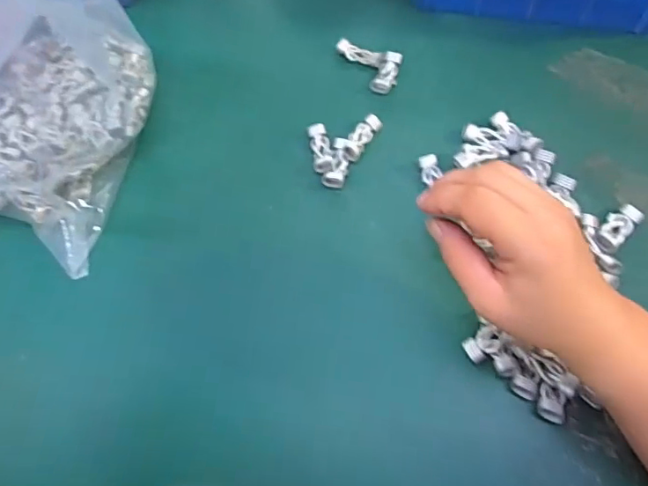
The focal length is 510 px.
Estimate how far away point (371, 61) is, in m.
0.46
